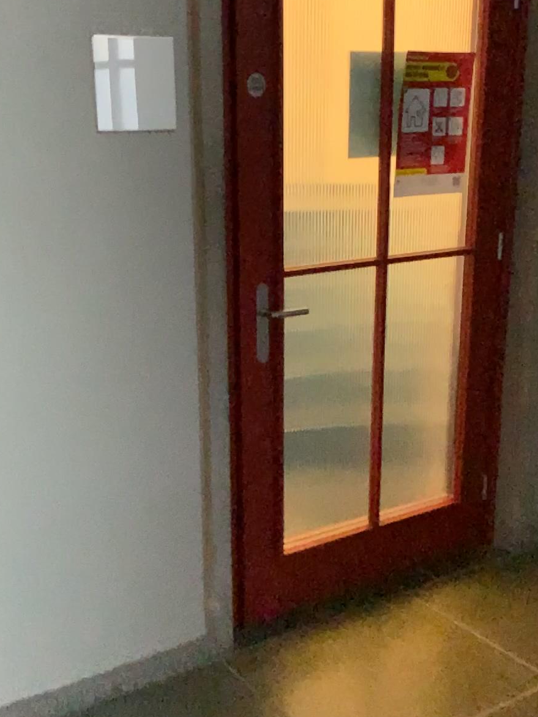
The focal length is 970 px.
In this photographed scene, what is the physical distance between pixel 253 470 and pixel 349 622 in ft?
2.02

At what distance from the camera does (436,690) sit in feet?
8.71

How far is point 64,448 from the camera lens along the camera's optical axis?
2.44m

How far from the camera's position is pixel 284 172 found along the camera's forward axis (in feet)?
8.97

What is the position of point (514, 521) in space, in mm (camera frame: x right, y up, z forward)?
(897, -596, 3546)

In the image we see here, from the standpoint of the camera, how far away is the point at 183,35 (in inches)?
95.1

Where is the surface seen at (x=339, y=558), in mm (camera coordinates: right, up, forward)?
(229, -644, 3121)

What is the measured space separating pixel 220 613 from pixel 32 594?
1.89 feet

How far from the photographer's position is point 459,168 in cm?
309

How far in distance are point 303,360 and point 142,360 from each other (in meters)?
0.54

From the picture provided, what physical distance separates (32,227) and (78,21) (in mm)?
483

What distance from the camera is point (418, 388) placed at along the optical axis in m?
3.18

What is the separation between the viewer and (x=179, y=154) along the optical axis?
97.5 inches

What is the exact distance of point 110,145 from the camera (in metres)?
2.36

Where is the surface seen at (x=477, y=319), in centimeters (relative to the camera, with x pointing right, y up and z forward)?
(71, 13, 333)

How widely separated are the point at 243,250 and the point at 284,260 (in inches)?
5.9

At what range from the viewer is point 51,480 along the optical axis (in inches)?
96.1
